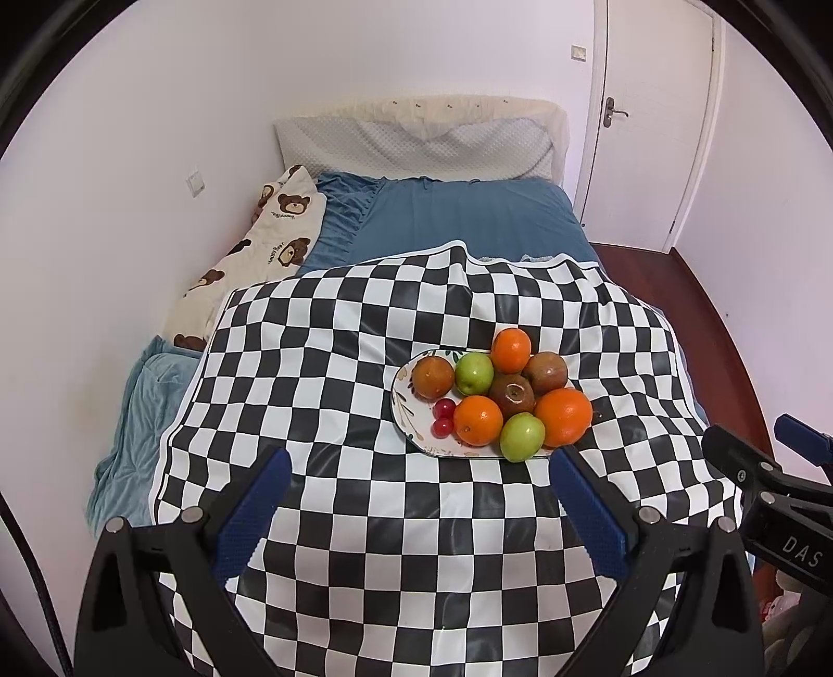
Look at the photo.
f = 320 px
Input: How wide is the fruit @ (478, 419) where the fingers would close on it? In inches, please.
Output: 2.3 in
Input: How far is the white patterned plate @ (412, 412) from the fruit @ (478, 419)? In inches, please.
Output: Around 3.6 in.
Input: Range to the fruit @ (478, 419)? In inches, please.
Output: It's 14.4 in away.
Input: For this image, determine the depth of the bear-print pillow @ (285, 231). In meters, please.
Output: It's roughly 1.162 m from the lens.
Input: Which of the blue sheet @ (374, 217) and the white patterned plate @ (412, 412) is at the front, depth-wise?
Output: The white patterned plate, it seems.
